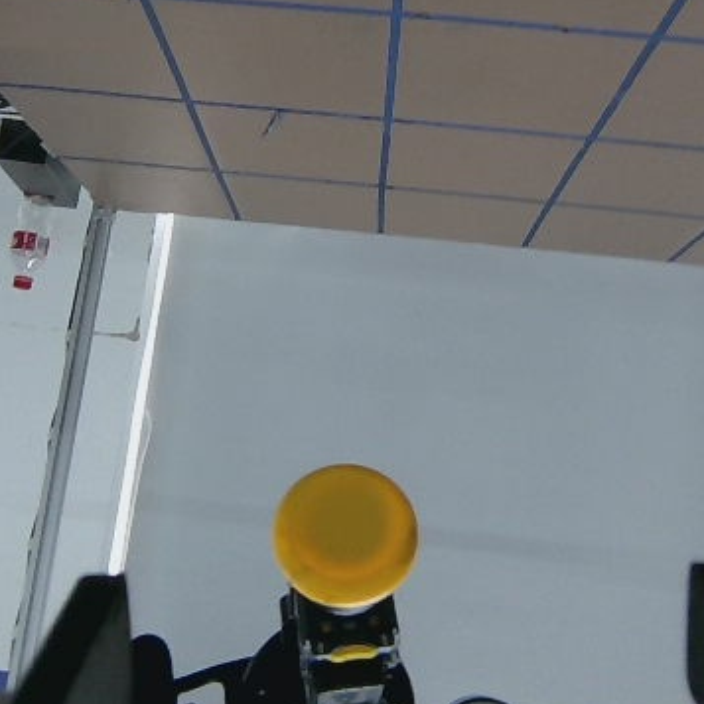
Prompt: How wide does the hand have to open to take the yellow button located at (346,525)? Answer in inches. Round it. Say it as you would aloud.
Response: Two inches.

Prompt: Depth of the yellow button located at (346,525) from the viewer? Answer in inches. Round it. Say it as you would aloud.
Response: Twelve inches.

